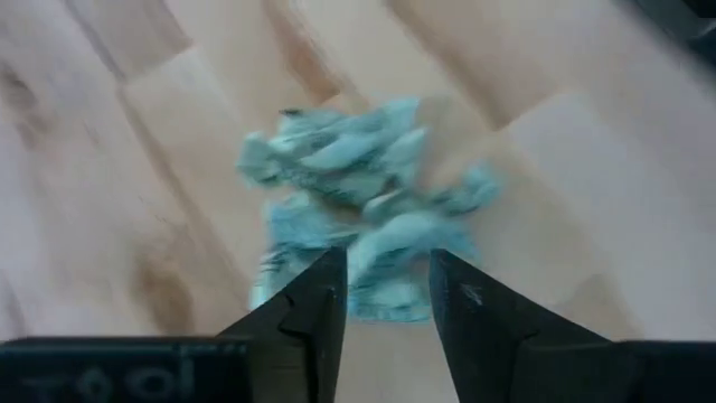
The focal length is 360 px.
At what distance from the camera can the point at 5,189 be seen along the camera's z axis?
0.158 meters

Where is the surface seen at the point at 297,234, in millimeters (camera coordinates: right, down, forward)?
(-25, 11, 140)

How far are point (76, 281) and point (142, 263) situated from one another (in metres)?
0.028

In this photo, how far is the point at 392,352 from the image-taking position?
0.142 metres

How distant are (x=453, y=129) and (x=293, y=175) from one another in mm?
74

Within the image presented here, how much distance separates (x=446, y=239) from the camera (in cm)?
14.1

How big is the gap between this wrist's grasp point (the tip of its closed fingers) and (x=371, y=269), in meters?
0.023

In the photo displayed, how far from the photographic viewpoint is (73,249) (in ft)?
0.499

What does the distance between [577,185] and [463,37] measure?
0.087 meters

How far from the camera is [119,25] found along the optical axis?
178 millimetres

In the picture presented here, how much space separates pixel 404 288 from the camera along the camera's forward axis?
13.5cm

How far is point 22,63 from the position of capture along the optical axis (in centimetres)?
17.3

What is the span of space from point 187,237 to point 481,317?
0.127 meters

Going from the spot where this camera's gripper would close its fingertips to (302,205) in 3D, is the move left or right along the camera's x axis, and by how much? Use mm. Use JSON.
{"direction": "left", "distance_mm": 33}

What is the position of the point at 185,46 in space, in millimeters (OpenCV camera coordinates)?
(-85, -77, 175)

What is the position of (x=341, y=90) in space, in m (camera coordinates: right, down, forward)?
(-0.009, -0.053, 0.168)

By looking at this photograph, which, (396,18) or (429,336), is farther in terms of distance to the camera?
(396,18)

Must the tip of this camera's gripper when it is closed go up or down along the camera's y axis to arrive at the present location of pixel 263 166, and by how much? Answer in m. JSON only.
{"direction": "up", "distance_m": 0.036}

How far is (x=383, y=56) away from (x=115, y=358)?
166mm

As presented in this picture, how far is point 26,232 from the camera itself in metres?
0.154

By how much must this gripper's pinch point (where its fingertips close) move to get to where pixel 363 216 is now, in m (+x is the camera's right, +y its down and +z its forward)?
(-0.009, -0.014, 0.035)

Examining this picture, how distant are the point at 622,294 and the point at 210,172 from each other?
0.181 m

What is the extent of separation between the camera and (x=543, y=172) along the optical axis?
0.519 feet

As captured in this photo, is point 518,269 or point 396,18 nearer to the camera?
point 518,269
